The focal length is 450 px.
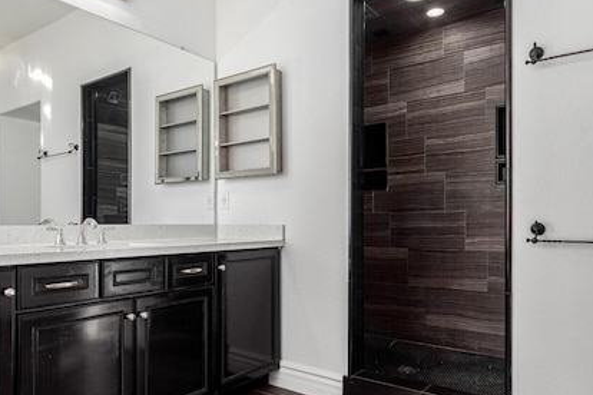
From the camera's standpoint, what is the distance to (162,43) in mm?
2802

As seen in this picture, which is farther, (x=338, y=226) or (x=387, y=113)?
(x=387, y=113)

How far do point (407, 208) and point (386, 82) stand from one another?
991 mm

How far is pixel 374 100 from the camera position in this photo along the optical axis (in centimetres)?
359

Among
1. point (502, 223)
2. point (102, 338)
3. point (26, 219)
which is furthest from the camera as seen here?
point (502, 223)

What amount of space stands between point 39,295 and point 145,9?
1.82 meters

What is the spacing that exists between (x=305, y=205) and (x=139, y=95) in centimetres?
117

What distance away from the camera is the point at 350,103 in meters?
2.52

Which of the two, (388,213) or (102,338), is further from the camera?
(388,213)

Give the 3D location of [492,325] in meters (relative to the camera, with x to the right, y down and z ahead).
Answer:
(1.33, 0.87, 3.04)

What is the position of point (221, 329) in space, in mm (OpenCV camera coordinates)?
(-395, 698, 2340)

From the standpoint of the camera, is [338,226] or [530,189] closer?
[530,189]

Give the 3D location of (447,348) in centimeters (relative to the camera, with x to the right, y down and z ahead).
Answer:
(108, 108, 318)

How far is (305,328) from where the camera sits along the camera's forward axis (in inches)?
103

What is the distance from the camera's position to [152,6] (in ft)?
9.04

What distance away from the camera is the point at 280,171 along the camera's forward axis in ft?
9.01

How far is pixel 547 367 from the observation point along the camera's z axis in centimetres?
185

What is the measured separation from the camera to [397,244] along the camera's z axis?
3.48 metres

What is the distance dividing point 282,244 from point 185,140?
92cm

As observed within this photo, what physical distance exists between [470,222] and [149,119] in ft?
7.36

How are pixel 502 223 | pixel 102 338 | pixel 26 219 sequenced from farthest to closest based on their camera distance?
pixel 502 223, pixel 26 219, pixel 102 338

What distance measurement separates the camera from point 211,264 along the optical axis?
2317 mm

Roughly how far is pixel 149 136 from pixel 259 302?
1198 mm
